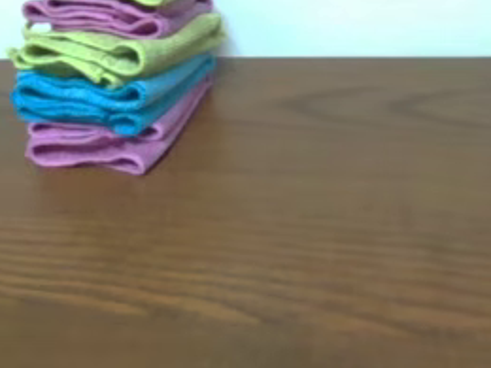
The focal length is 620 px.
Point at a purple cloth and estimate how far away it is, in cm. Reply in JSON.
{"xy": [93, 10], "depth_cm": 44.2}
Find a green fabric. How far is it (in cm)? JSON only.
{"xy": [106, 57], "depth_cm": 42.8}
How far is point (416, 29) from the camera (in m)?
0.578
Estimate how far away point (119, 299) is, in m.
0.351
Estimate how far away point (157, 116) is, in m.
0.454
